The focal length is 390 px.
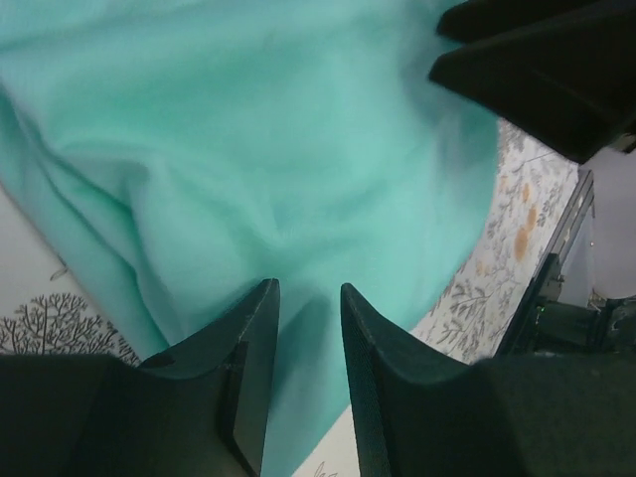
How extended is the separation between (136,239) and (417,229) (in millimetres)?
137

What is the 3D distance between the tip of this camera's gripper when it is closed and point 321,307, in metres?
0.019

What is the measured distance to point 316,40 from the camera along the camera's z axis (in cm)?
16.3

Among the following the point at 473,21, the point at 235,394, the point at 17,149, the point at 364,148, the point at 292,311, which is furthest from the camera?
the point at 473,21

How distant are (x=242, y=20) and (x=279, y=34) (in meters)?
0.016

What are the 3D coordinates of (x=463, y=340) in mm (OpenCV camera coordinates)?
(138, 88, 348)

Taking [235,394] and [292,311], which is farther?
[292,311]

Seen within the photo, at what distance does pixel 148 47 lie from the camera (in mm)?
123

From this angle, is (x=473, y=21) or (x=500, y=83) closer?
(x=500, y=83)

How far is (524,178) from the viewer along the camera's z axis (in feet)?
1.362

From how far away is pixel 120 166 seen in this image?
0.390 feet

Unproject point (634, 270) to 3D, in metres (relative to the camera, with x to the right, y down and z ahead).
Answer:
(0.553, 0.049, 0.657)

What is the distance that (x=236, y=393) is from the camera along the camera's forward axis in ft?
0.222

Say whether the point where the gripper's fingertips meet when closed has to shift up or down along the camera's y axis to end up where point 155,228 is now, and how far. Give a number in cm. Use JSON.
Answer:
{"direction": "up", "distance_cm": 2.2}

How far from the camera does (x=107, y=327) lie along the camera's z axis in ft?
0.456

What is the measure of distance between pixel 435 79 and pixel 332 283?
10.7cm

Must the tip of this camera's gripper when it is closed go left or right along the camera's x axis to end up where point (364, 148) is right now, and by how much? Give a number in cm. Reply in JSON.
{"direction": "right", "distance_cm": 2.7}

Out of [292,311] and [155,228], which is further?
[292,311]

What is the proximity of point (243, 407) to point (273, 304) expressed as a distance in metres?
0.060

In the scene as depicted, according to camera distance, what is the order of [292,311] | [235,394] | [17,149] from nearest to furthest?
1. [235,394]
2. [17,149]
3. [292,311]

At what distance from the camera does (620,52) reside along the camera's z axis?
0.147 meters

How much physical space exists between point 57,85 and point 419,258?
0.171 metres

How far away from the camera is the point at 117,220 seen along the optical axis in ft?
0.403

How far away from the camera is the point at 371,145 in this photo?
0.607 feet

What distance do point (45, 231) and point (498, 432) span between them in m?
0.134

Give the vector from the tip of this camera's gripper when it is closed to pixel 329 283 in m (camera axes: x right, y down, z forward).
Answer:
(0.010, 0.000, 0.019)

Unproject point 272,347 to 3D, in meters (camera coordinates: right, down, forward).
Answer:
(-0.013, 0.036, 0.132)
